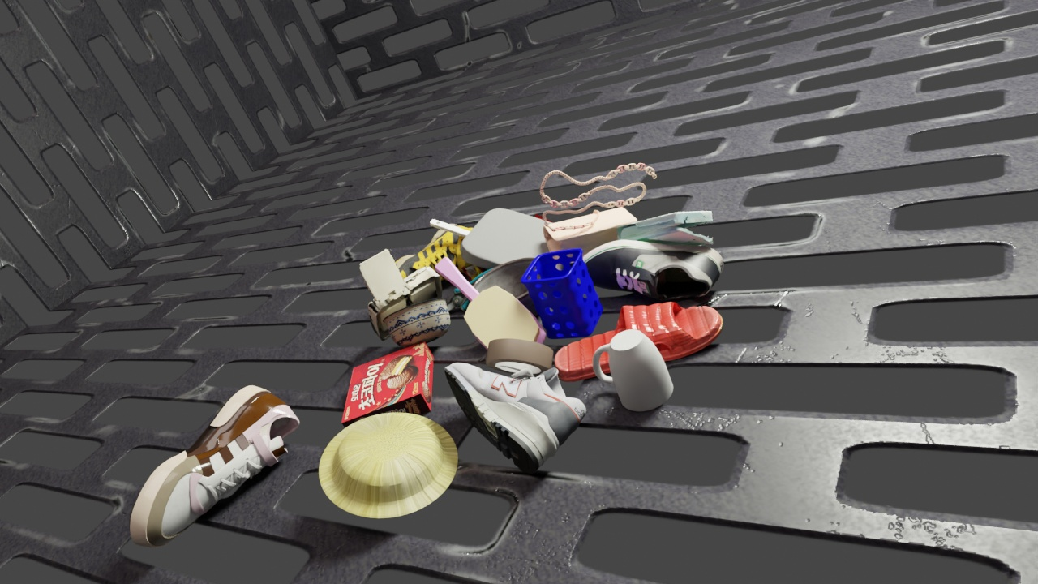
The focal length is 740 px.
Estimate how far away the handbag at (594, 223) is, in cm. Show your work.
Opposite edges: (542, 178), (655, 178)
Physical span parallel to the image plane ≈ 19.9 cm
Apparent span = 655 − 542 = 113 px
Distance from the camera = focal length × physical span ÷ apparent span = 740 × 19.9 ÷ 113 = 130.3 cm
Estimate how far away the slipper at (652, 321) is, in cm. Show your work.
Opposite edges: (554, 356), (723, 318)
Physical span parallel to the image plane ≈ 24.4 cm
Apparent span = √((723 − 554)² + (356 − 318)²) = 173 px
Distance from the camera = focal length × physical span ÷ apparent span = 740 × 24.4 ÷ 173 = 104.4 cm
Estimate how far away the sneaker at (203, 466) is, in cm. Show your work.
Opposite edges: (135, 543), (283, 402)
Physical span parallel to the image plane ≈ 31.2 cm
Apparent span = √((283 − 135)² + (543 − 402)²) = 204 px
Distance from the camera = focal length × physical span ÷ apparent span = 740 × 31.2 ÷ 204 = 113.2 cm
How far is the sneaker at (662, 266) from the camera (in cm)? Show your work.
Opposite edges: (583, 258), (721, 272)
Physical span parallel to the image plane ≈ 21.4 cm
Apparent span = √((721 − 583)² + (272 − 258)²) = 139 px
Distance from the camera = focal length × physical span ÷ apparent span = 740 × 21.4 ÷ 139 = 113.9 cm
